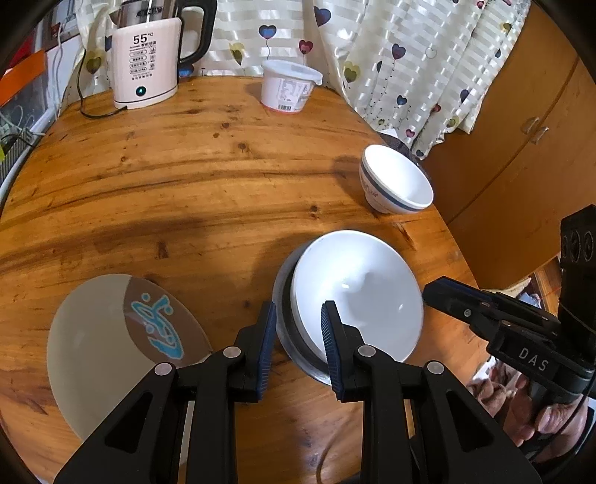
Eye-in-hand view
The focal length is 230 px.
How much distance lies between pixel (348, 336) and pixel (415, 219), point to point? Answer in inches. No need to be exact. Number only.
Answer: 12
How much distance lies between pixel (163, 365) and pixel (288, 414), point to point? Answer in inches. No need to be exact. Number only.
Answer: 5
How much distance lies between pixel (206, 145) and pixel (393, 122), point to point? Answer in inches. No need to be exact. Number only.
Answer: 34
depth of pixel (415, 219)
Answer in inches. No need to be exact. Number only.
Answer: 13
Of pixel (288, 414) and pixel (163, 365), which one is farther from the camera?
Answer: pixel (288, 414)
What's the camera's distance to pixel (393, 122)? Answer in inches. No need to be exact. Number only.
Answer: 32
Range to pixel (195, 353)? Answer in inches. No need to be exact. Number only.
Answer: 5
